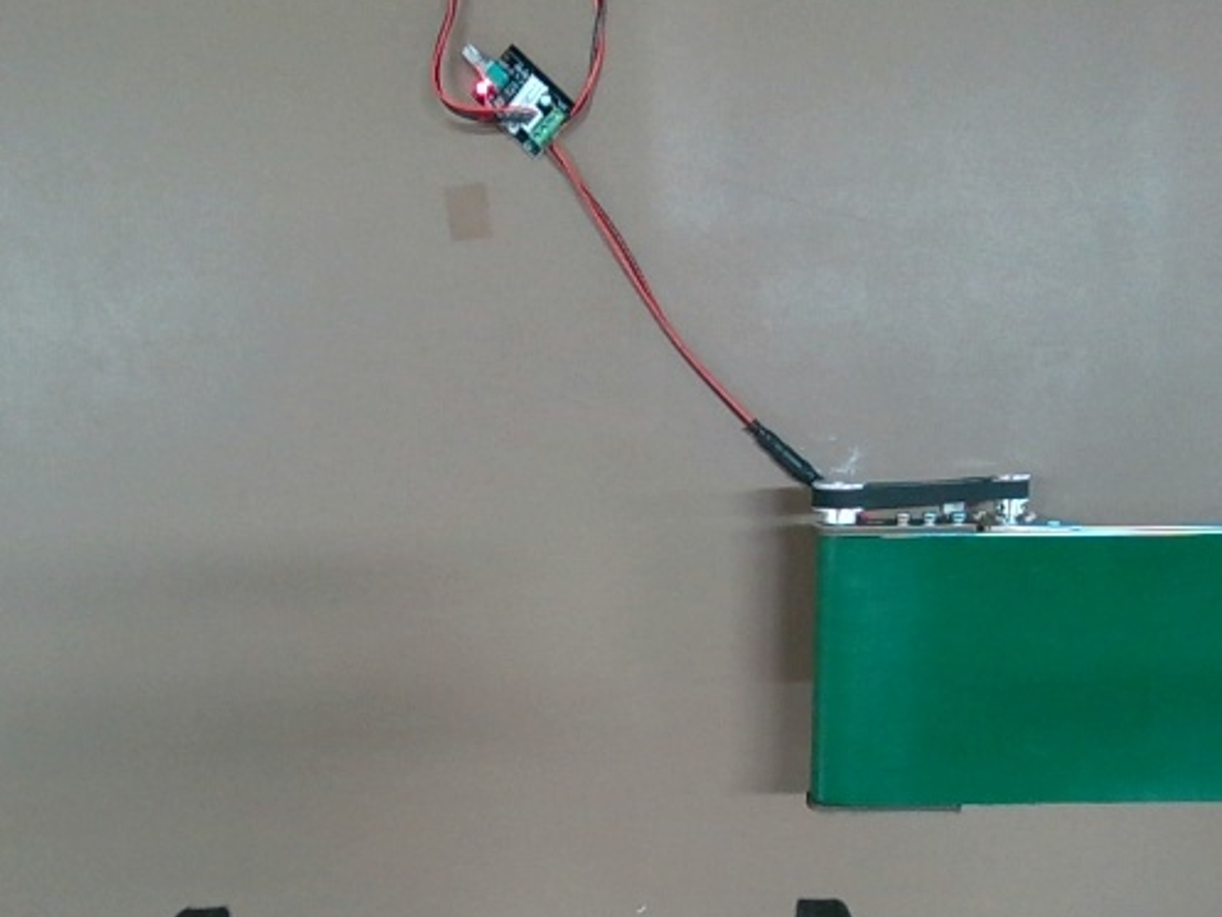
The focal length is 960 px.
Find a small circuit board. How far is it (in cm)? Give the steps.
Position in the image: (520, 82)
Edge pixels: (490, 69), (555, 133)
Apparent span = √((555 - 490)² + (133 - 69)²) = 91 px
Real span ≈ 4.9 cm
Distance = focal length × real span / apparent span = 960 × 4.9 / 91 = 51.7 cm
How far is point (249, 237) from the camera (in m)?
0.541
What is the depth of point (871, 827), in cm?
59.3
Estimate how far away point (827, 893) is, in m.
0.602
